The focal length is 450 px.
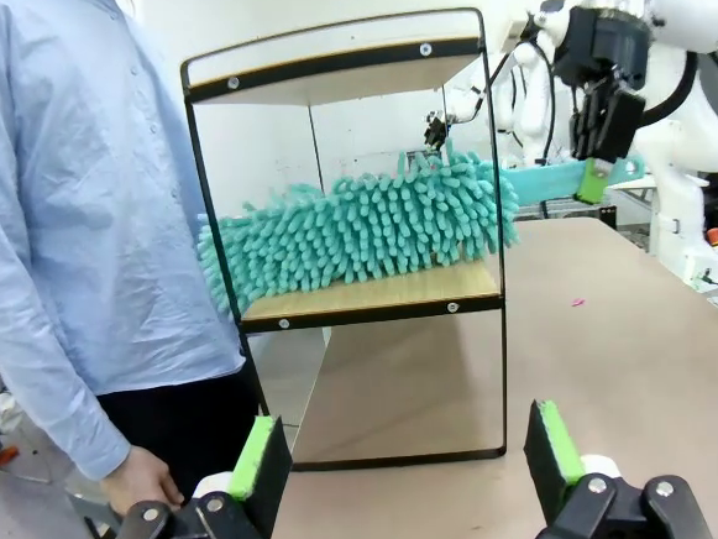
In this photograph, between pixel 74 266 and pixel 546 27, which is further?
pixel 74 266

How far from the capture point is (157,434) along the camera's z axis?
0.49 meters

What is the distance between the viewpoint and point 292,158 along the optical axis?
11.812 ft

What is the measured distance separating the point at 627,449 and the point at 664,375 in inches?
5.53

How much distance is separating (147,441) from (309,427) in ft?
0.71

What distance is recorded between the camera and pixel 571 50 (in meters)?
0.33

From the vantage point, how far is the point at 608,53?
1.037 ft

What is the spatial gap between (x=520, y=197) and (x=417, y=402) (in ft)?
0.79

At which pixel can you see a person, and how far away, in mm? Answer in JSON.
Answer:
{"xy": [76, 229], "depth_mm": 405}

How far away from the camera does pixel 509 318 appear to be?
0.62m

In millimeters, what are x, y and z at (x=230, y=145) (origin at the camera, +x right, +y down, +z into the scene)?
(-811, -785, 2684)

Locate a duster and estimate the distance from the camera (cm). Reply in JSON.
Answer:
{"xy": [360, 229], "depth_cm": 38.0}

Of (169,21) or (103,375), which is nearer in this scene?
(103,375)

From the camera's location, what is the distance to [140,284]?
458 millimetres

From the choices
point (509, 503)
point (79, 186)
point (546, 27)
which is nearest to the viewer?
point (509, 503)

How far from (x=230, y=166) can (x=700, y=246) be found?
98.09 inches

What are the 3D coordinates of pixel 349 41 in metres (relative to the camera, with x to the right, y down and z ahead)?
(-0.007, -0.150, 0.269)

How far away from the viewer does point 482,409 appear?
437 millimetres

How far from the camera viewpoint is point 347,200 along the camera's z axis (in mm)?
378
